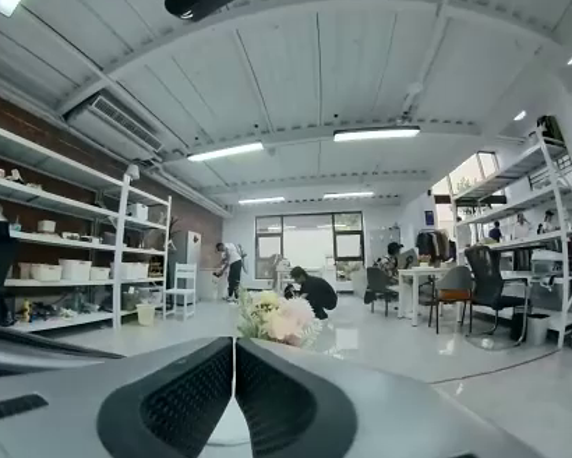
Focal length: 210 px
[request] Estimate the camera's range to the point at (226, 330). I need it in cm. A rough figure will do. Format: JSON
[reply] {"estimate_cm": 255}
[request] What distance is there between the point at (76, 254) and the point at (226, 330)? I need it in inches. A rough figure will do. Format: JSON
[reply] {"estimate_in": 94}
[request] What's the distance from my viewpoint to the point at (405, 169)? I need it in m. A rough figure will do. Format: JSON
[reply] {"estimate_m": 4.66}
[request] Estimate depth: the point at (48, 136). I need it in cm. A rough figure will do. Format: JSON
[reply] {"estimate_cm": 149}
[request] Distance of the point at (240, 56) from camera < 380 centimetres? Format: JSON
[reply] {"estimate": true}
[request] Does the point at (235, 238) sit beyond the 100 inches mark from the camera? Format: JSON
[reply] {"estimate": true}
